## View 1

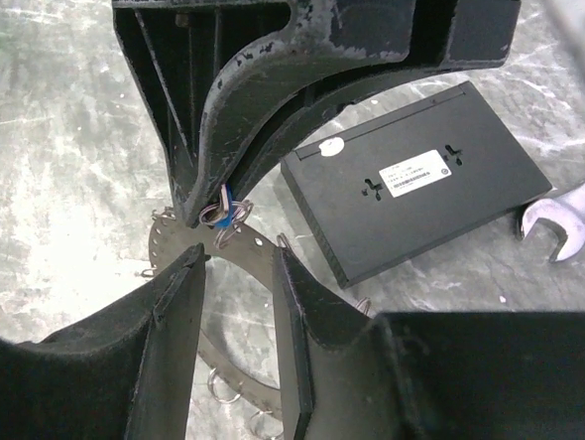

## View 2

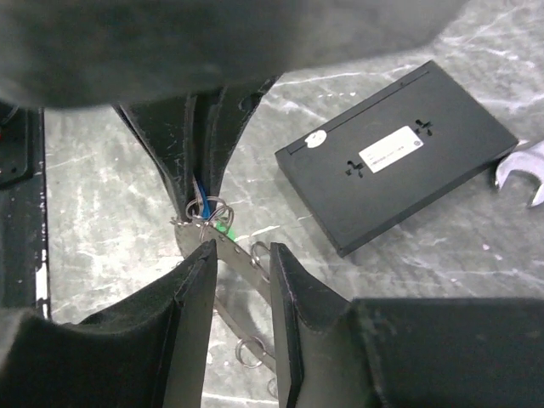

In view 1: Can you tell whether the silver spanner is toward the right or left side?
right

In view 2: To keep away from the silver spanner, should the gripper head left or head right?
left

